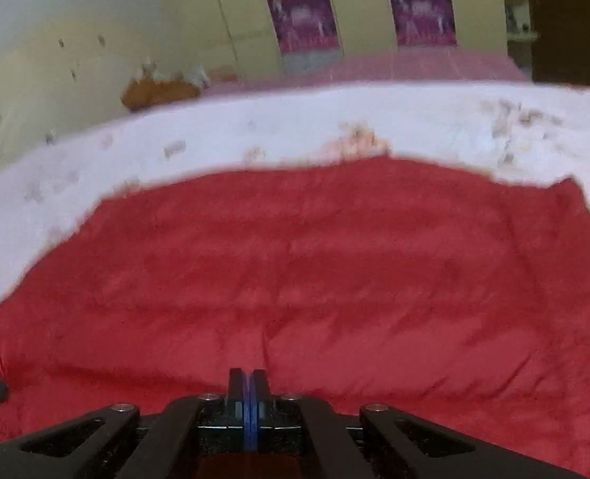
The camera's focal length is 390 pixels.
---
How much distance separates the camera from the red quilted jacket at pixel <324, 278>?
about 0.21 m
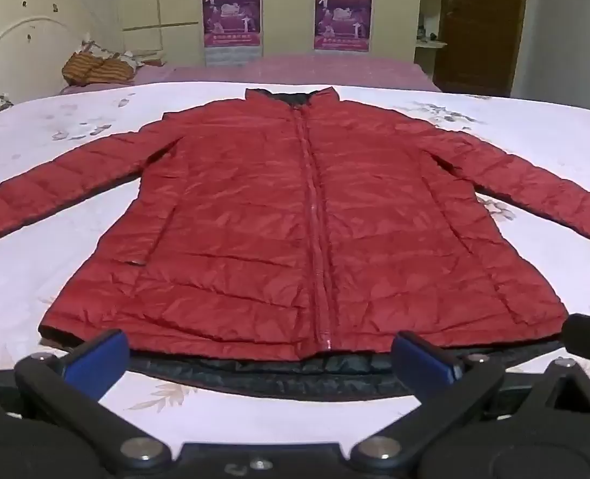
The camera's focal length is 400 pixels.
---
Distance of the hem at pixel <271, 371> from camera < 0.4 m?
yes
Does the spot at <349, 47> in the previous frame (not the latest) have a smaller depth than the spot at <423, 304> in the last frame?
no
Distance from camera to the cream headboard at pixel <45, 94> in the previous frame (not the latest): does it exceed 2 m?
no
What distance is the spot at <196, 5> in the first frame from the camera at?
about 2.16 m
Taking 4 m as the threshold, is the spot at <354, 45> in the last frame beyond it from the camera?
no
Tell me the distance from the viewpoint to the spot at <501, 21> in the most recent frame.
about 2.66 m
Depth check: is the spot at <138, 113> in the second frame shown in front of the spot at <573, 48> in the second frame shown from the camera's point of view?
yes
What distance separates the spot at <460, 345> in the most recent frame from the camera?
about 0.29 m
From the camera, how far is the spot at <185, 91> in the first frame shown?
about 1.76 m
